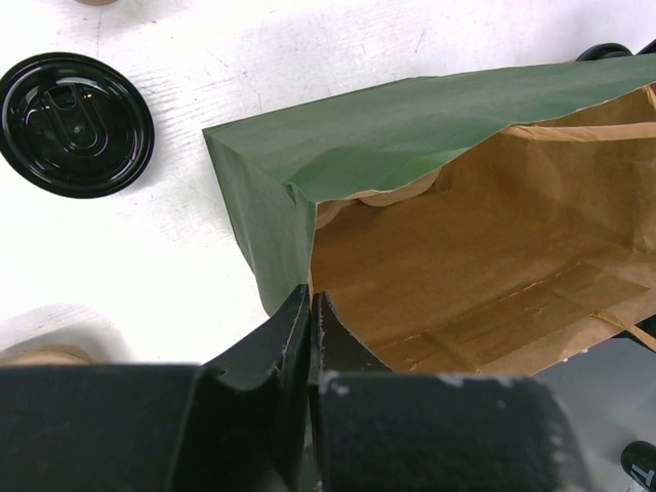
Going by the photo, to move the black lid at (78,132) to where the bag at (469,212) is, would you go right or left? -> Right
Compared to the black lid, which way vertically is the bag at (469,212) in the image, down or up? -> Down
